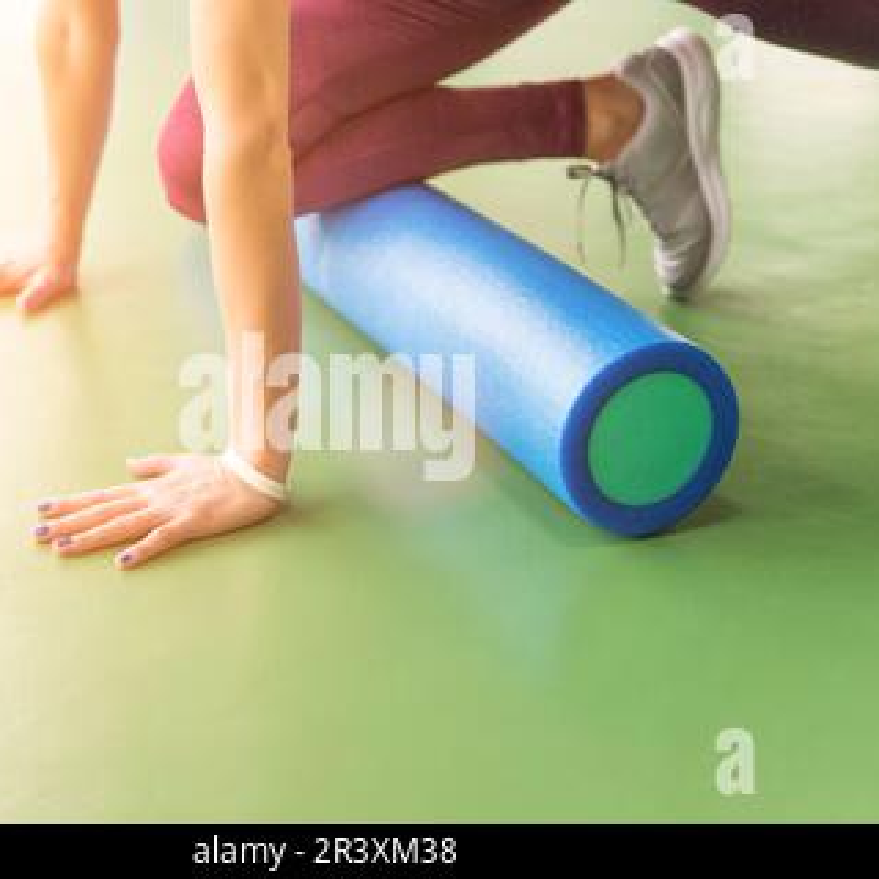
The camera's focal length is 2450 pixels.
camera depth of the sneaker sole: 2.24 meters
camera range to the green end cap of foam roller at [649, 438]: 1.85 meters
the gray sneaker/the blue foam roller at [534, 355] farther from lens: The gray sneaker
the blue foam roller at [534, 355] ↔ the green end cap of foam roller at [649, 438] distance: 0.11 meters
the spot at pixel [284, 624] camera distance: 1.77 meters
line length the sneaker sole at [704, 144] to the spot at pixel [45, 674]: 0.87 meters
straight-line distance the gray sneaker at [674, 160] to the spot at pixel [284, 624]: 0.70 meters
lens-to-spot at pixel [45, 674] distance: 1.73 meters
